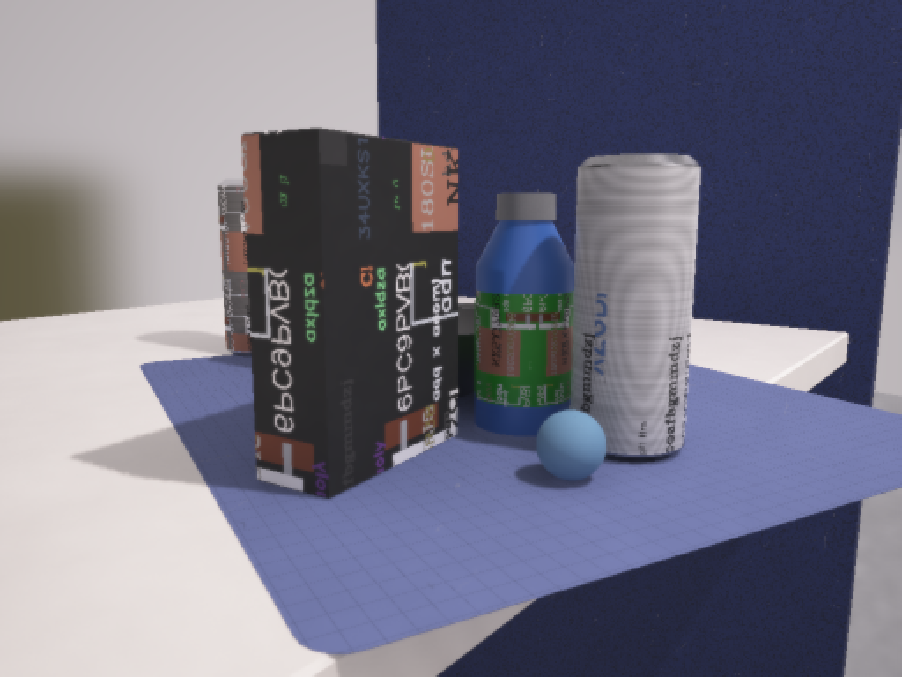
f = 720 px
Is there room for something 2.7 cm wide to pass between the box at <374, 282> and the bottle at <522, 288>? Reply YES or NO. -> NO
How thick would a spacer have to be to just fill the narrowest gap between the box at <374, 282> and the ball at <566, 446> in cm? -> 5.6
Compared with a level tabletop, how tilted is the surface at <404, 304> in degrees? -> 90
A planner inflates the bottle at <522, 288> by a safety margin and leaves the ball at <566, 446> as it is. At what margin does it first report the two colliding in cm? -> 4.4
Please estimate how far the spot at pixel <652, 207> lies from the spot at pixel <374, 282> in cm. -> 11.9
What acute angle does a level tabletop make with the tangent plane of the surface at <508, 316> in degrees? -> 90
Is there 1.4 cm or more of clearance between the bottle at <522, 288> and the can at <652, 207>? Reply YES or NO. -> NO
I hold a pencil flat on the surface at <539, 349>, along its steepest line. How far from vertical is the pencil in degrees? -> 0
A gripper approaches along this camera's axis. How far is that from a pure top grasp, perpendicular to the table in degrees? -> 80
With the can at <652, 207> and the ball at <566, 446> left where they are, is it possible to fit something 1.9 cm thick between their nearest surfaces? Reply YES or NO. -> NO
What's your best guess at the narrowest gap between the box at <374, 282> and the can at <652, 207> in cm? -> 5.5
